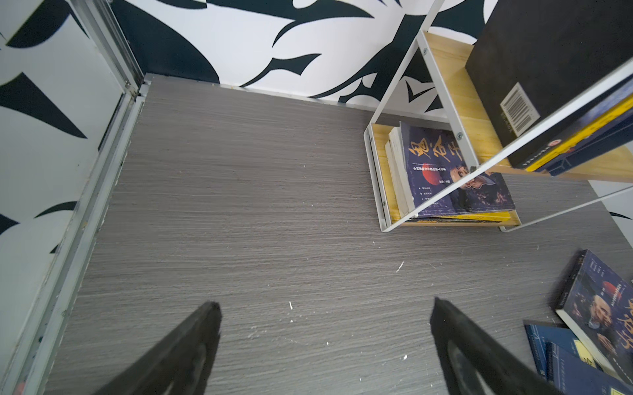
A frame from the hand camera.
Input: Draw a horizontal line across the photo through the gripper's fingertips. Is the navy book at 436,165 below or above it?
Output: Above.
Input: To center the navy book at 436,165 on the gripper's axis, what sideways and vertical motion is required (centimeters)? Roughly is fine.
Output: 19cm right and 4cm down.
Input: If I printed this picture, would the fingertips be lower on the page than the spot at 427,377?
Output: No.
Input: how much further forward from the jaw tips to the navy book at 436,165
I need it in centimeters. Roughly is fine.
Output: 28cm.
